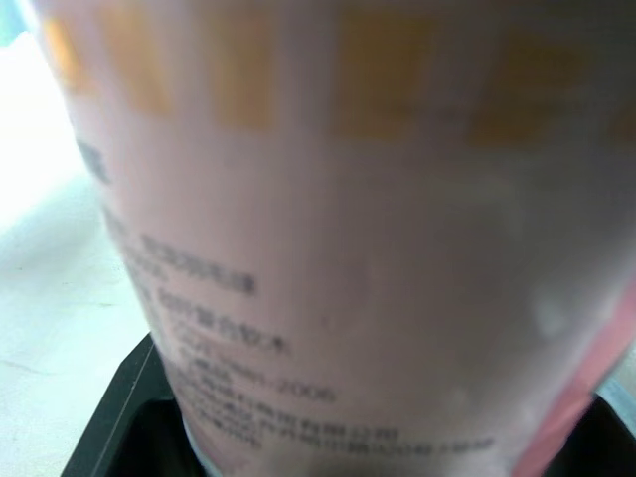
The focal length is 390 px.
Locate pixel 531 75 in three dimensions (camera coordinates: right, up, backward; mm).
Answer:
(23, 18, -42)

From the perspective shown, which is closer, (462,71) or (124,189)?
(462,71)

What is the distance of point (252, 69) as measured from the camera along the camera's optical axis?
4.6 cm

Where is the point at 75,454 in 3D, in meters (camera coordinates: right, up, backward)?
(-0.032, -0.029, -0.051)

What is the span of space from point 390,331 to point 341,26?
0.037 m

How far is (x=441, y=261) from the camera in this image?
0.048m

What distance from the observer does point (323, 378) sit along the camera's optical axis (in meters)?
0.053

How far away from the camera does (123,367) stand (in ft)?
0.213

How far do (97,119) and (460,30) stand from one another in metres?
0.055

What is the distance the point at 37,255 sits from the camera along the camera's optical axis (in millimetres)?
191

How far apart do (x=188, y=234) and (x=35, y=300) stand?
15.1 centimetres

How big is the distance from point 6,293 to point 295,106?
18.7cm

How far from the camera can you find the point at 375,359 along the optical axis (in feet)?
0.170

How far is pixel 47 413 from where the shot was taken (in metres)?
0.122

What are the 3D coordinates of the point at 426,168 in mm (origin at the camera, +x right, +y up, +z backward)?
(13, 8, -45)

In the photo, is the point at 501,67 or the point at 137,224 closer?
the point at 501,67

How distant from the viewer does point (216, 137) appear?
50mm

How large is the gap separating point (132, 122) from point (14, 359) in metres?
0.132

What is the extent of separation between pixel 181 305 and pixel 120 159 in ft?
0.083

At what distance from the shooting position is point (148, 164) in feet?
0.189
